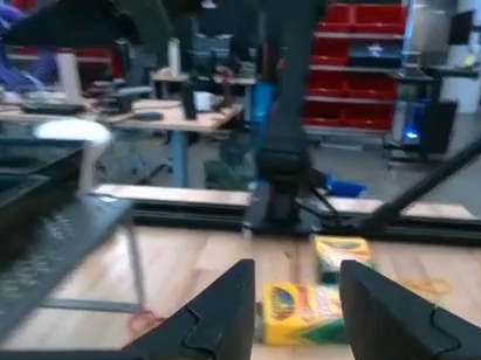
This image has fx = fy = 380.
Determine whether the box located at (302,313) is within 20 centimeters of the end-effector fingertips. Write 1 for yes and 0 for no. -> 0
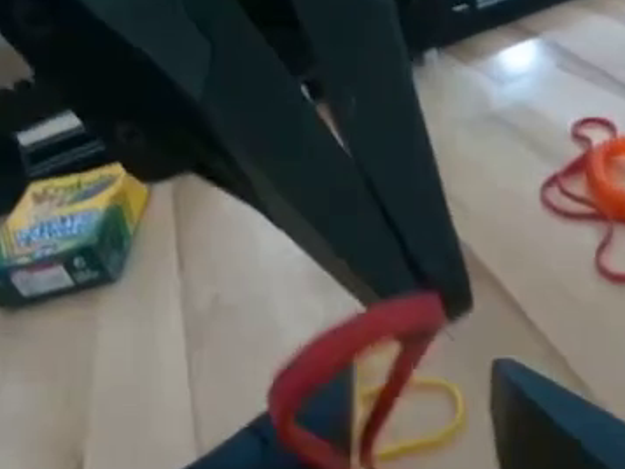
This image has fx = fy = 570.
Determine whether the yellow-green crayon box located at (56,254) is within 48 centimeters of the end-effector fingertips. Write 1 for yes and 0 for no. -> 1
